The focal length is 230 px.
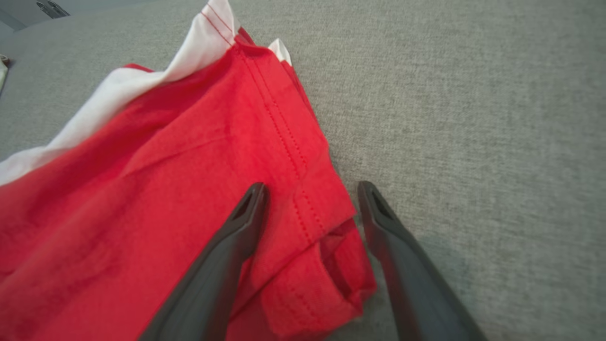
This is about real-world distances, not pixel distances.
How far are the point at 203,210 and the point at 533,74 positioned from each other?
0.513 ft

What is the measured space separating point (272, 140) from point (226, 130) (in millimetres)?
26

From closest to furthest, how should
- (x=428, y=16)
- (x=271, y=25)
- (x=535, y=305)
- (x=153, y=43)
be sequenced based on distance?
(x=535, y=305), (x=428, y=16), (x=271, y=25), (x=153, y=43)

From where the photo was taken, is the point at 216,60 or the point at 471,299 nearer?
the point at 471,299

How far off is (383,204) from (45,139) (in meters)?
0.236

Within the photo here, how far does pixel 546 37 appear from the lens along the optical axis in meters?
0.103

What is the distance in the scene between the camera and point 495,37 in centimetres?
10.9

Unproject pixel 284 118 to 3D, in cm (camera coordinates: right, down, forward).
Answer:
(-0.8, -2.4, 10.9)

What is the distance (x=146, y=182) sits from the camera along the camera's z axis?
10.3 centimetres

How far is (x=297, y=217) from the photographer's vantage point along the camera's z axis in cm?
8.0

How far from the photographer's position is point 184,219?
0.101 metres

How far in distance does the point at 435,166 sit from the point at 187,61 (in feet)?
0.405

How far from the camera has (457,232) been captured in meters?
0.082

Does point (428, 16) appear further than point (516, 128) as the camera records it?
Yes

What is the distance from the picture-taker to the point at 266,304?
8.0 cm

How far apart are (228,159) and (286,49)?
0.234 ft

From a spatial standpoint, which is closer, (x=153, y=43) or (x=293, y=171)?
(x=293, y=171)

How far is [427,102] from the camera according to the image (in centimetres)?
10.4

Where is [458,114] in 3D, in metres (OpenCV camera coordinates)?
(0.067, -0.023, 0.098)

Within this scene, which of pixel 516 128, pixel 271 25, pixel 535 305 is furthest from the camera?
pixel 271 25

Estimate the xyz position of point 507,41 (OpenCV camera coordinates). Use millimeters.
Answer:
(98, -61, 107)

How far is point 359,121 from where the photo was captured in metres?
0.107

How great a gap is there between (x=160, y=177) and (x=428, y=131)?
12.0 centimetres
